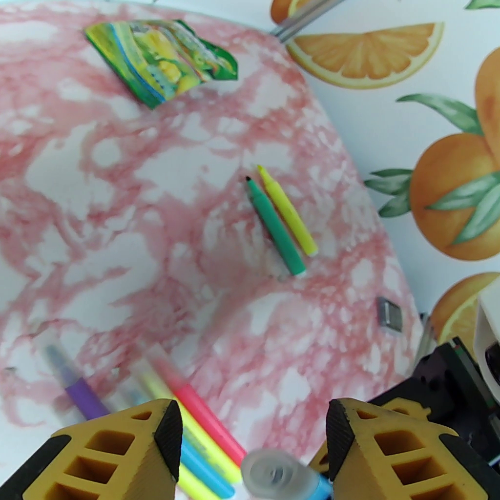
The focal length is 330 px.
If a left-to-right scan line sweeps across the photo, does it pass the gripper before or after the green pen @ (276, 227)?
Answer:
before
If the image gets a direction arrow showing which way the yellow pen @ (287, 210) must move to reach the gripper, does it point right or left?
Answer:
left
